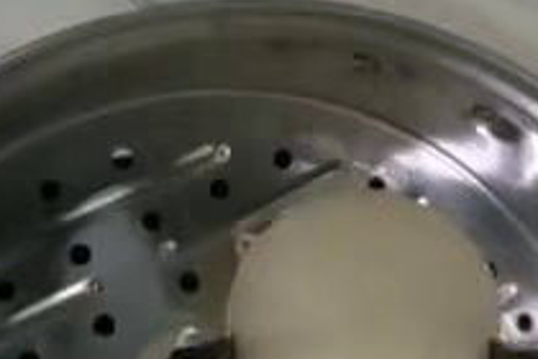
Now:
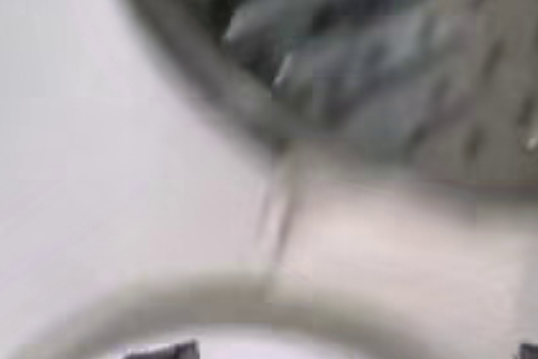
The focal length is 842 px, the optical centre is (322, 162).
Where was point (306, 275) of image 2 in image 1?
out of view
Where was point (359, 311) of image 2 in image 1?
out of view
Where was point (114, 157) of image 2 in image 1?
out of view
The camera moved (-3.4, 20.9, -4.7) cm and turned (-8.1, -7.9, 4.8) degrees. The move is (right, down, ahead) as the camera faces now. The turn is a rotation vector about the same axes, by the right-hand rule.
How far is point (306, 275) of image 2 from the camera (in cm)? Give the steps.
Same point in image 1: out of view, so can't triangulate
Estimated depth ≈ 45.1 cm
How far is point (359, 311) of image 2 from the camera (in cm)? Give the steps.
Same point in image 1: out of view, so can't triangulate
Estimated depth ≈ 45.4 cm
